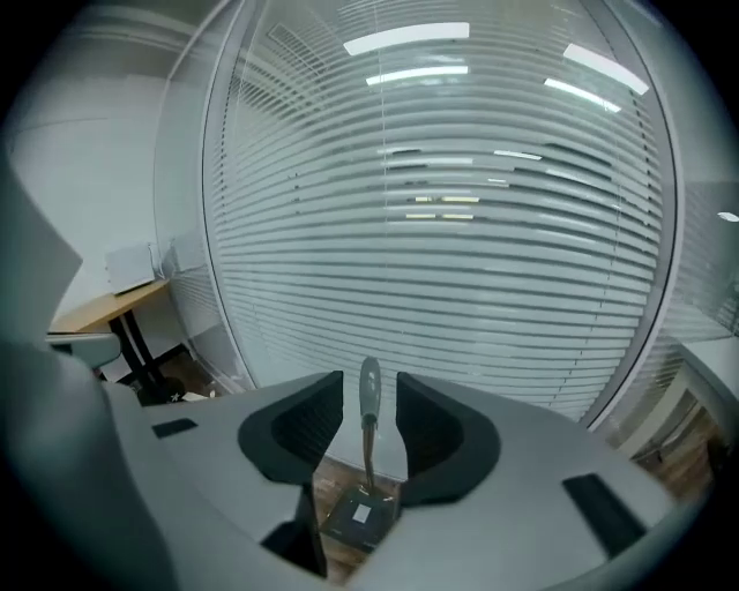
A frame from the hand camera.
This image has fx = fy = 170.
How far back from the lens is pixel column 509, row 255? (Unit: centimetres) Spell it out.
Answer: Seventeen centimetres
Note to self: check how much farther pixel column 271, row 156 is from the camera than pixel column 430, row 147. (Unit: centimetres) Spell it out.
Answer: Seven centimetres
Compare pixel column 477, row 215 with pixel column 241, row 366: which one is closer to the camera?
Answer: Pixel column 477, row 215
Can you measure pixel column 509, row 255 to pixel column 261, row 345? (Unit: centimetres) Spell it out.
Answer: Fifty-eight centimetres
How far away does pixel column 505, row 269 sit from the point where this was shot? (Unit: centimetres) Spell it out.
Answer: Eighteen centimetres
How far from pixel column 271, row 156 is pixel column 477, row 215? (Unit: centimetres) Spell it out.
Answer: Thirty-four centimetres
